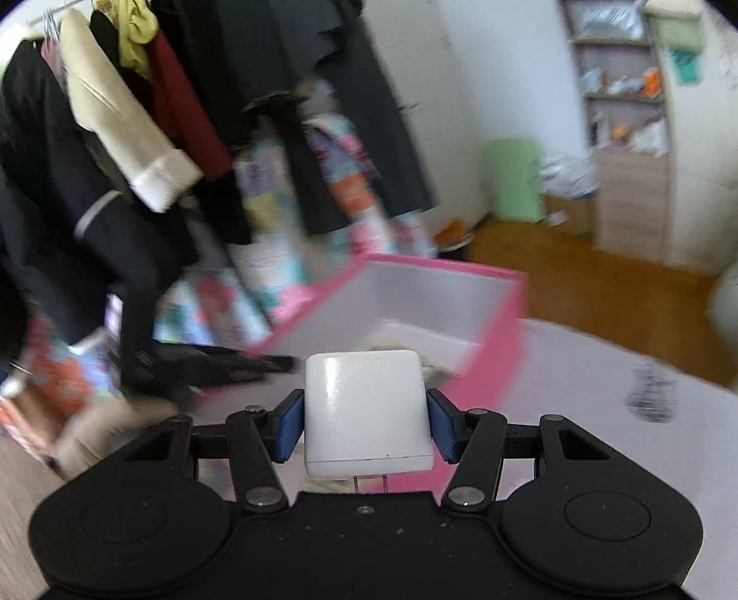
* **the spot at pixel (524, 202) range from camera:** 83 inches.
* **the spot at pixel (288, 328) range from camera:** 14 inches.
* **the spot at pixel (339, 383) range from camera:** 5 inches.
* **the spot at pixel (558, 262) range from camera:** 66 inches.
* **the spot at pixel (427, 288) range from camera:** 15 inches.
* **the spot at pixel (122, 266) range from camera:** 19 inches.
